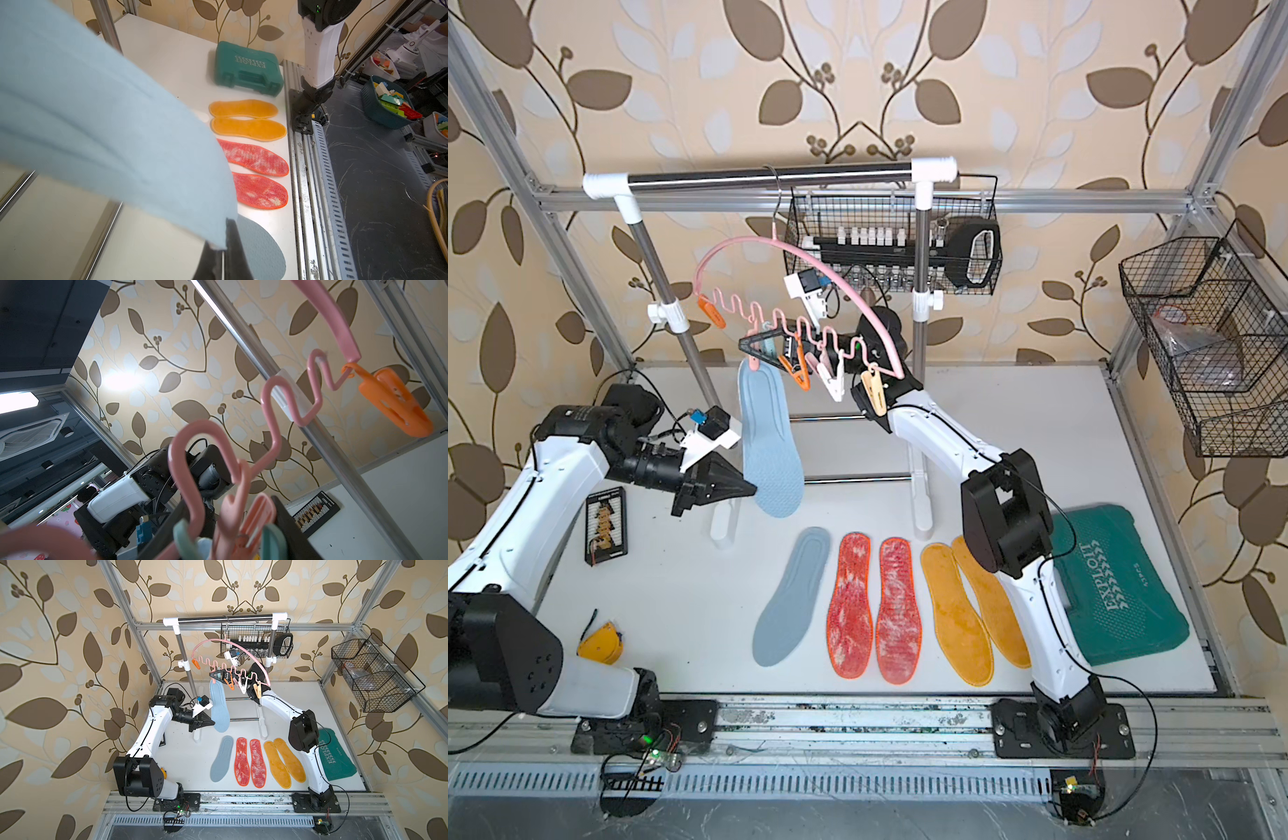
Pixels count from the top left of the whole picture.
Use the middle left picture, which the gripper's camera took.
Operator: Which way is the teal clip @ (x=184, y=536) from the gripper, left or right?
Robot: Pretty sure it's left.
